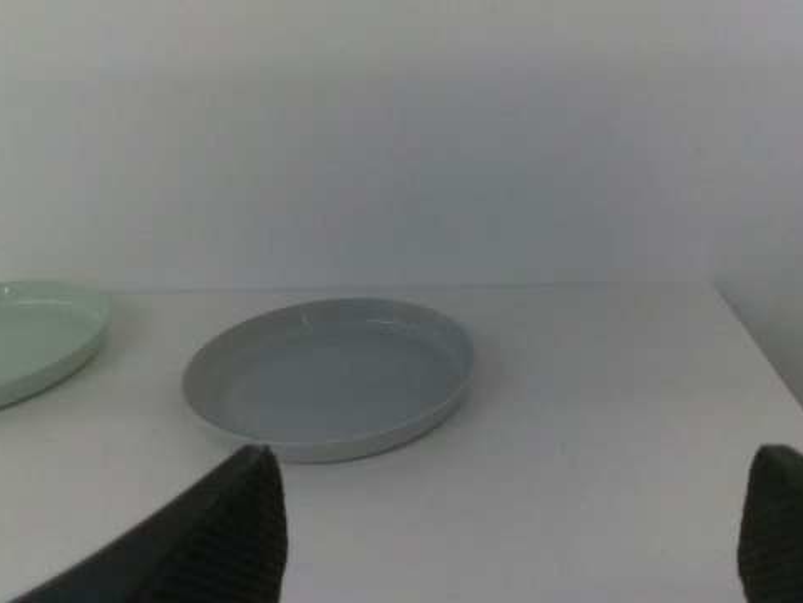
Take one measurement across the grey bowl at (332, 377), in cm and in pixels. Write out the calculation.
Actual size ~ 18.2 cm
Edges: (183, 381), (469, 381)
Apparent size = 469 - 183 = 286 px
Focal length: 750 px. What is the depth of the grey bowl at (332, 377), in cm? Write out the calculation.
Distance = focal length * actual size / apparent size = 750 * 18.2 / 286 = 47.7 cm
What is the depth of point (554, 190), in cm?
61.8
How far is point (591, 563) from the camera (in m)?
0.354
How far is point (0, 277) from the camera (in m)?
0.645
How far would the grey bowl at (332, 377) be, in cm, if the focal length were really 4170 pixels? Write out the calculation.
Distance = focal length * actual size / apparent size = 4170 * 18.2 / 286 = 265.4 cm
